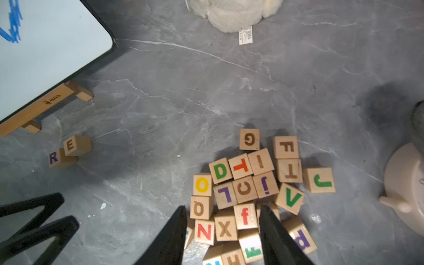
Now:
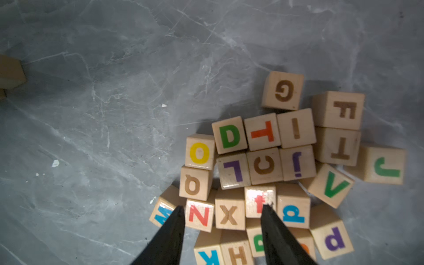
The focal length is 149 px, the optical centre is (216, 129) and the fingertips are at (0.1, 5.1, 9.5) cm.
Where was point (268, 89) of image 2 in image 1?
[240, 139]
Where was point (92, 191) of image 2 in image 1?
[127, 225]
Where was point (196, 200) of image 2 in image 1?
[202, 219]
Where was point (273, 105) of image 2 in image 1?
[244, 148]
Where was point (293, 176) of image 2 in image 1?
[264, 194]
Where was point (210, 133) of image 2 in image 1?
[208, 171]
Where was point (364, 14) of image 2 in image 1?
[293, 89]
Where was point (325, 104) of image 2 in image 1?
[275, 144]
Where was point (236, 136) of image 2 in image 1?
[224, 170]
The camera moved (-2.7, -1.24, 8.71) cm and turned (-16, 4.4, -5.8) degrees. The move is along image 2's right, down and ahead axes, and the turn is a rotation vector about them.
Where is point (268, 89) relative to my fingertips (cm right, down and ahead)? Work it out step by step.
In image 1: (240, 139)
Lens distortion: small
Corrected for the turn = (240, 139) rotated by (16, -4.4, 5.8) degrees = (230, 99)
Parallax in x = 230 - 268 = -38 px
Pixels from centre = 230 - 216 = 14 px
Depth = (focal length * move right - pixels from centre * move ahead) / parallax = (149 * (-2.7) - 14 * 8.71) / (-38) = (-402.3 - 121.94) / (-38) = -524.24 / (-38) = 13.8 cm
Right of the camera: about 4.8 cm
Down from the camera: about -3.5 cm
From the fingertips = (right, down, depth) - fingertips = (4.8, -3.5, 13.8) - (0.1, 5.1, 9.5) = (4.7, -8.6, 4.3) cm
Is that point where the fingertips would close? no
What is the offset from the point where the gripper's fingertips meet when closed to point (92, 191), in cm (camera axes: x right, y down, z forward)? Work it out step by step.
In image 1: (127, 225)
Lens distortion: small
Corrected for the turn = (127, 225) rotated by (16, -4.4, 5.8) degrees = (116, 168)
Parallax in x = 116 - 92 = 24 px
Pixels from centre = 116 - 216 = -100 px
Depth = (focal length * move right - pixels from centre * move ahead) / parallax = (149 * (-2.7) - (-100) * 8.71) / 24 = (-402.3 - (-871)) / 24 = 468.7 / 24 = 19.5 cm
Right of the camera: about -16.4 cm
Down from the camera: about 7.5 cm
From the fingertips = (right, down, depth) - fingertips = (-16.4, 7.5, 19.5) - (0.1, 5.1, 9.5) = (-16.5, 2.4, 10.0) cm
Is that point where the fingertips would close? no
